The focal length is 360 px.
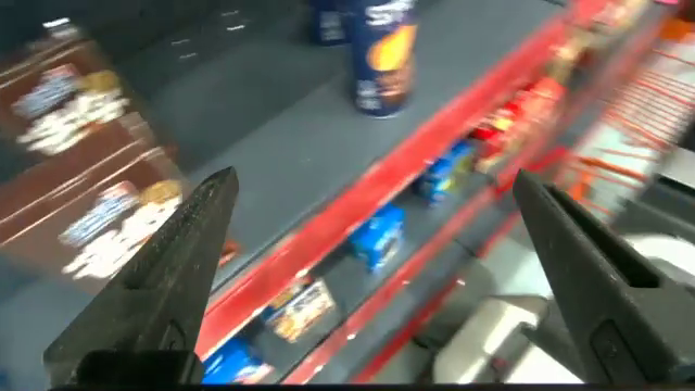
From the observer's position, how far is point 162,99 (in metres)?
0.426

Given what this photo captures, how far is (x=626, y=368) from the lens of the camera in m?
0.072

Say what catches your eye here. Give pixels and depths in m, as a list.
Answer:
- blue chip can (382, 60): 0.318 m

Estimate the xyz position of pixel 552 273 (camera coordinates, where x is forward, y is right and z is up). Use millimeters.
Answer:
(102, 59, -21)

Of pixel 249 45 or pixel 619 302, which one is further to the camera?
pixel 249 45

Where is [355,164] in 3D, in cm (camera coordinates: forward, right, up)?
(35.9, 0.8, 3.5)

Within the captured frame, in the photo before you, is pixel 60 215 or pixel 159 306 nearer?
pixel 159 306

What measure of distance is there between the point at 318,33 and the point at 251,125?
5.92 inches

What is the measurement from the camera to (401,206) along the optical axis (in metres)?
0.772

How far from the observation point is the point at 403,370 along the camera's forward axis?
41.13 inches

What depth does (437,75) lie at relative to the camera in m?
0.416

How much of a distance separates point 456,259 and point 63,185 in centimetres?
102.8

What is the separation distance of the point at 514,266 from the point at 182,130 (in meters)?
1.170

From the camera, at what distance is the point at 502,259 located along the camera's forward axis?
1236 millimetres

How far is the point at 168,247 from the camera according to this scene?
3.53 inches

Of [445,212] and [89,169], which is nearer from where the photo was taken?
[89,169]

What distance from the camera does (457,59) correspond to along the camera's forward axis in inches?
16.88

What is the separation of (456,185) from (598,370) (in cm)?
70.1
